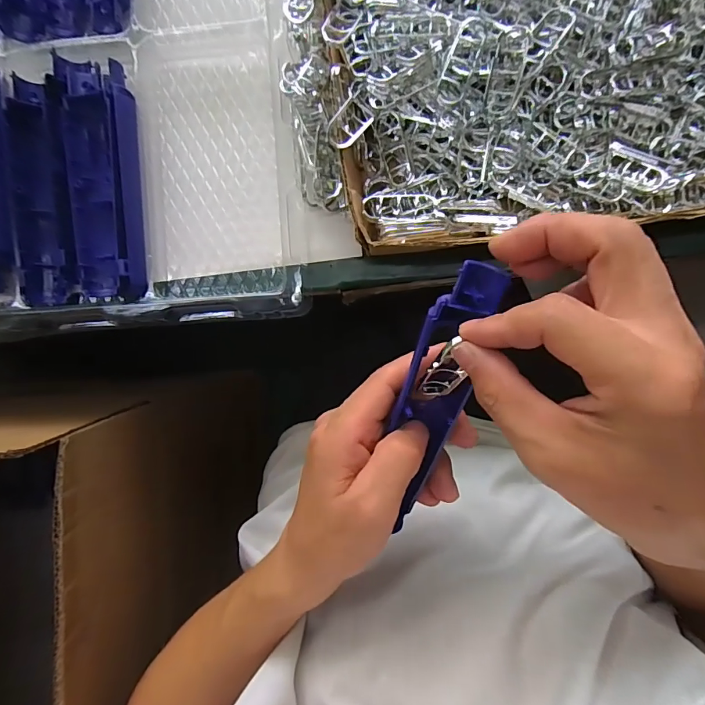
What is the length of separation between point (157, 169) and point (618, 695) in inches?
17.72

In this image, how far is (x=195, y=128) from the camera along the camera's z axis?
1.101ft

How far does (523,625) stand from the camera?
26.9 cm

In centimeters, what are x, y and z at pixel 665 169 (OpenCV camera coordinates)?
(21.4, -12.5, 29.1)

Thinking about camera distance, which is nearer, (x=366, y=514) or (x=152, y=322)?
(x=366, y=514)

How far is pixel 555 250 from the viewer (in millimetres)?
188

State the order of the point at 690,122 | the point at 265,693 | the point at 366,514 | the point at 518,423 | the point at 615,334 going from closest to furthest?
the point at 615,334 < the point at 518,423 < the point at 366,514 < the point at 265,693 < the point at 690,122

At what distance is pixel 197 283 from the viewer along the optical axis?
0.342 metres

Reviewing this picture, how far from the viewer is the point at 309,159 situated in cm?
31.2

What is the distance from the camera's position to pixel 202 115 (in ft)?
1.100

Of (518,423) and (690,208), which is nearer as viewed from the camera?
(518,423)

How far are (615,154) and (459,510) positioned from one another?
0.283m

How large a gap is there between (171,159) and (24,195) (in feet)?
0.361

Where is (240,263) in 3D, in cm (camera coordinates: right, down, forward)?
(-9.0, -7.1, 34.1)

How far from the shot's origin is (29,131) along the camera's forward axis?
12.31 inches

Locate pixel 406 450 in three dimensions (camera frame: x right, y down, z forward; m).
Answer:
(0.028, 0.052, 0.227)

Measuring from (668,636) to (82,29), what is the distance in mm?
573

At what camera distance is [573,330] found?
0.548 ft

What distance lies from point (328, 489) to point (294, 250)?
0.181 metres

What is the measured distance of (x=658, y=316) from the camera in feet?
0.548

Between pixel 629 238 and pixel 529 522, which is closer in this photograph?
pixel 629 238

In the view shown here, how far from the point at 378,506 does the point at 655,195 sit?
28.0cm

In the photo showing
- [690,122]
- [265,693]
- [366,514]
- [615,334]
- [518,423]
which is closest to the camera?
[615,334]
